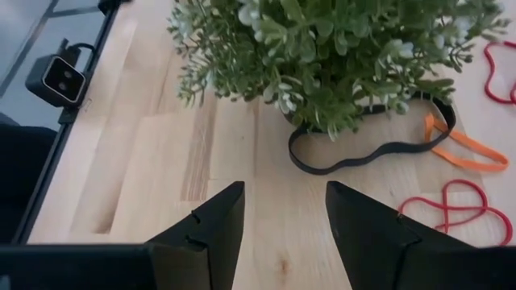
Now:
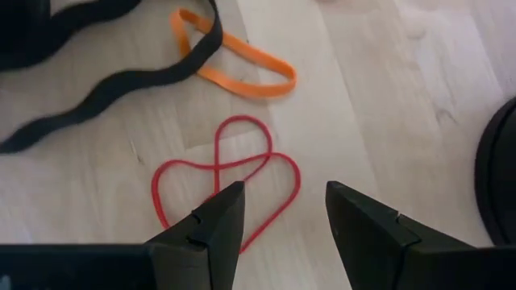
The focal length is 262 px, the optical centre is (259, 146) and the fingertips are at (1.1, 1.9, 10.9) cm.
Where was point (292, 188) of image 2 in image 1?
[504, 237]
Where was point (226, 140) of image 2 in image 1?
[451, 193]
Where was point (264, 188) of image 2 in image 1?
[479, 231]
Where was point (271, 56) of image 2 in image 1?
[485, 146]
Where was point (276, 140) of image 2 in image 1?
[489, 200]
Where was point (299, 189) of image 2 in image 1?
[511, 238]
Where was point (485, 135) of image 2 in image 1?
out of view
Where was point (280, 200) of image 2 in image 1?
[493, 242]
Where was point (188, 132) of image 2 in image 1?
[422, 183]
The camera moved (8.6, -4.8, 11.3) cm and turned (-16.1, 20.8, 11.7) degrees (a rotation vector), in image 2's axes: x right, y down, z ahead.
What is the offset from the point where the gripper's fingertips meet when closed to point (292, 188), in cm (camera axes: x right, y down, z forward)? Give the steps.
Same point in image 1: (504, 237)
Lens distortion: small
Without the rotation = (504, 237) rotated by (16.1, -20.8, -11.7) degrees = (366, 119)
Parallax in x = 366 - 292 = 74 px
Pixels from centre = 366 - 259 = 107 px
Depth = (focal length * move right - pixels from centre * move ahead) / parallax = (262 * 8.6 - 107 * 11.3) / 74 = (2253.2 - 1209.1) / 74 = 1044.1 / 74 = 14.1 cm
Right of the camera = (x - centre x) * depth / focal length = (292 - 259) * 14.1 / 262 = 1.8 cm
Down from the camera = (y - centre y) * depth / focal length = (188 - 146) * 14.1 / 262 = 2.3 cm
Offset = (right, down, depth) - fingertips = (1.8, 2.3, 14.1) - (1.1, 1.9, 10.9) = (0.7, 0.4, 3.2) cm
Between the fingers? no
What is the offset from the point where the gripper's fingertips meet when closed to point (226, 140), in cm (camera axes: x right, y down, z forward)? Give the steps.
Same point in image 1: (451, 193)
Lens distortion: small
Without the rotation = (451, 193) rotated by (16.1, -20.8, -11.7) degrees = (330, 92)
Parallax in x = 330 - 226 = 104 px
Pixels from centre = 330 - 259 = 71 px
Depth = (focal length * move right - pixels from centre * move ahead) / parallax = (262 * 8.6 - 71 * 11.3) / 104 = (2253.2 - 802.3) / 104 = 1450.9 / 104 = 14.0 cm
Right of the camera = (x - centre x) * depth / focal length = (226 - 259) * 14.0 / 262 = -1.8 cm
Down from the camera = (y - centre y) * depth / focal length = (140 - 146) * 14.0 / 262 = -0.3 cm
Offset = (right, down, depth) - fingertips = (-1.8, -0.3, 14.0) - (1.1, 1.9, 10.9) = (-2.9, -2.2, 3.1) cm
Between the fingers? no
